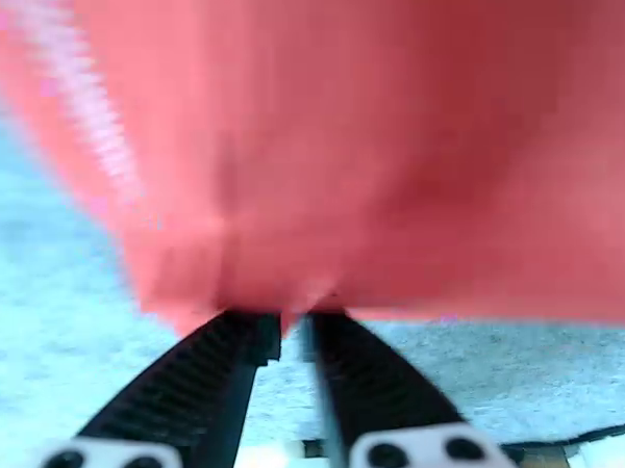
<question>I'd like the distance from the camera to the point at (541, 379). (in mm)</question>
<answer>224mm.</answer>
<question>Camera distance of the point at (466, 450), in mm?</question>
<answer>78mm.</answer>
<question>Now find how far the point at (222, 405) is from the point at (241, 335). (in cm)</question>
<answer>2.4cm.</answer>
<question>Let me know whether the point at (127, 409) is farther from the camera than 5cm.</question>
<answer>Yes.</answer>
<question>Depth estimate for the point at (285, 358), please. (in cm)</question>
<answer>18.6cm.</answer>
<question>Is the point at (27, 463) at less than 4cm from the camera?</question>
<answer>No.</answer>
